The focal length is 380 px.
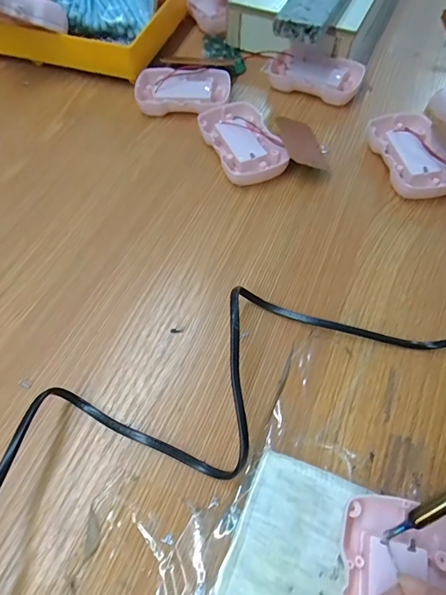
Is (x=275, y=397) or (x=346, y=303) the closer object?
(x=275, y=397)

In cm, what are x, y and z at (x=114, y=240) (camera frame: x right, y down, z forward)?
(-8.2, -4.4, 28.6)

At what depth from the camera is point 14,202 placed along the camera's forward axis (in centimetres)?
30.5

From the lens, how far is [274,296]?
0.859 ft

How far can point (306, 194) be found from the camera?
0.310 metres

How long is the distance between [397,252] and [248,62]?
26.1 centimetres

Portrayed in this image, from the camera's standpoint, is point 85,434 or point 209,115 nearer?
point 85,434

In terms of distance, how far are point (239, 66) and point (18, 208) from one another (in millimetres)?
264

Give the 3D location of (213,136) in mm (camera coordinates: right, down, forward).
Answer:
(-8, -139, 324)

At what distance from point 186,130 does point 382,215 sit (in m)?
0.190

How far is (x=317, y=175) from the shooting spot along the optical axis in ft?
1.033

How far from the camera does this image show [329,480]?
20.1 cm

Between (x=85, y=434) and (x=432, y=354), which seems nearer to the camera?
(x=85, y=434)

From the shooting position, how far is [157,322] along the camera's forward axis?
25.2 cm

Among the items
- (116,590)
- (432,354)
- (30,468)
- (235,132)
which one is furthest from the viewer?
(235,132)

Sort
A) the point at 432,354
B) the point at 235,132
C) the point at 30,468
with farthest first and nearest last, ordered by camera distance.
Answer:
the point at 235,132 > the point at 432,354 > the point at 30,468

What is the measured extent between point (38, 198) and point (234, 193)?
161 mm

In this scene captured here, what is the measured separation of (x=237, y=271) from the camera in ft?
0.895

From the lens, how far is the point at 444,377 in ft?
0.764

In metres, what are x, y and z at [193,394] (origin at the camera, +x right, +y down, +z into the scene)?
(-0.018, 0.059, 0.229)

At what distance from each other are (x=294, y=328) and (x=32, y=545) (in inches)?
7.41

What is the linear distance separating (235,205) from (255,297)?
0.291 feet

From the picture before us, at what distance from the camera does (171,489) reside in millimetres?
204
